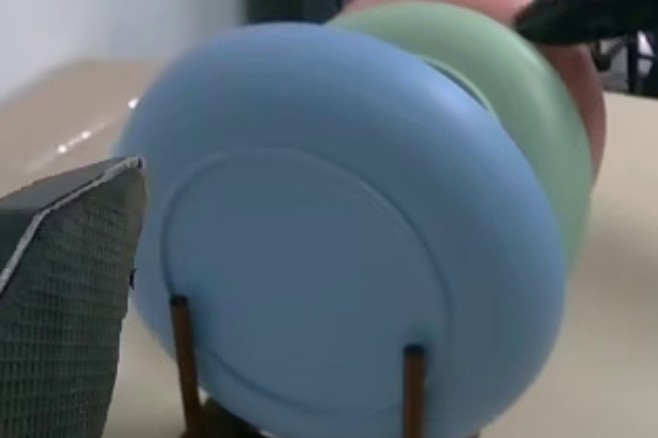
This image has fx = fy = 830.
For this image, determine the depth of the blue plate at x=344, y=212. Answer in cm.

27.6 cm

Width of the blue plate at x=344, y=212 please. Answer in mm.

165 mm

